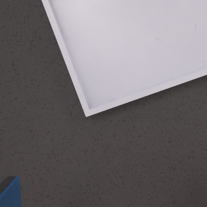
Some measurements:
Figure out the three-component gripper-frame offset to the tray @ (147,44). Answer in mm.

Right by 25 millimeters / up by 76 millimeters / forward by 88 millimeters.

